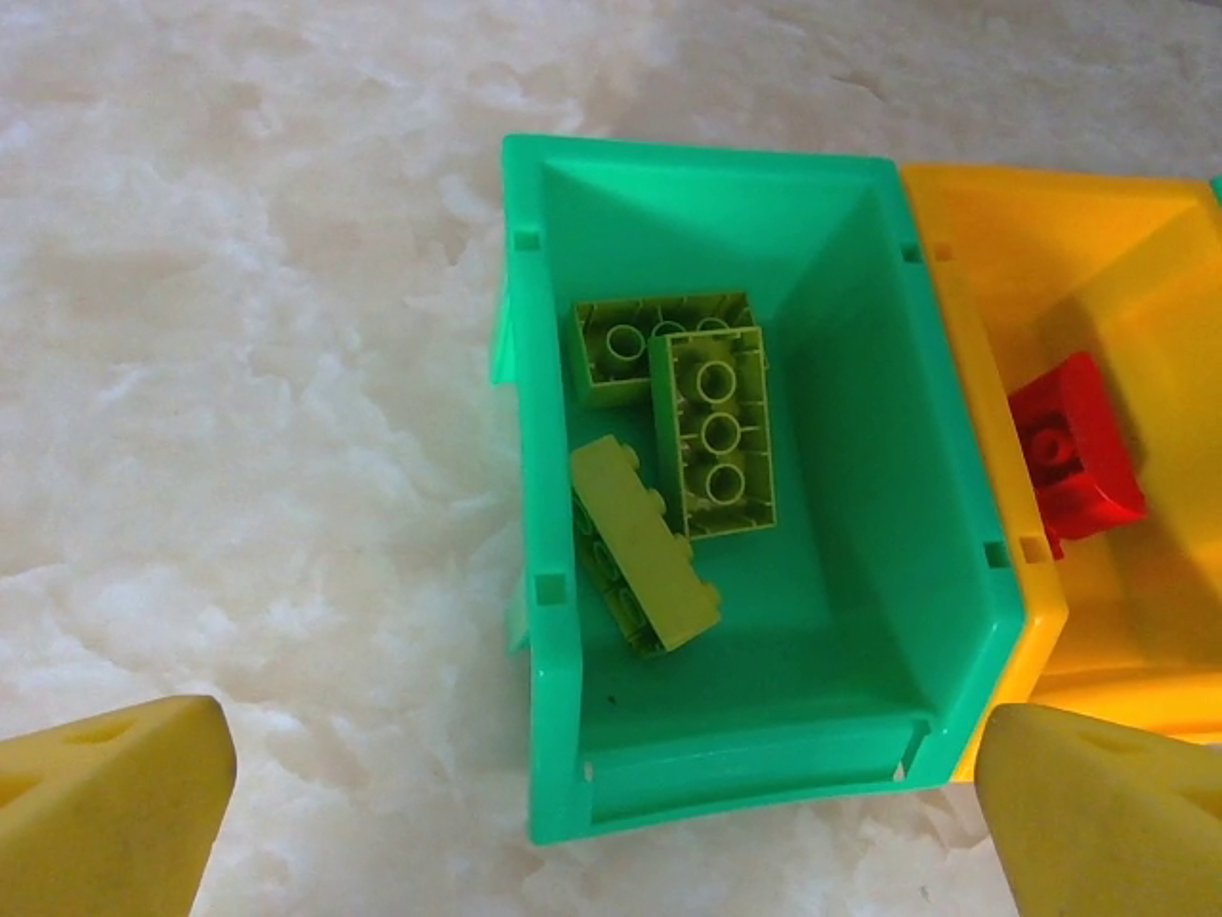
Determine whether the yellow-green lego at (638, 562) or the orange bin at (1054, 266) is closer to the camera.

yellow-green lego

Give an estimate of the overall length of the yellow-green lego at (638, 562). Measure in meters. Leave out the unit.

0.064

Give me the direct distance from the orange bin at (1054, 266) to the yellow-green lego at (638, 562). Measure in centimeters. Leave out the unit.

19.8

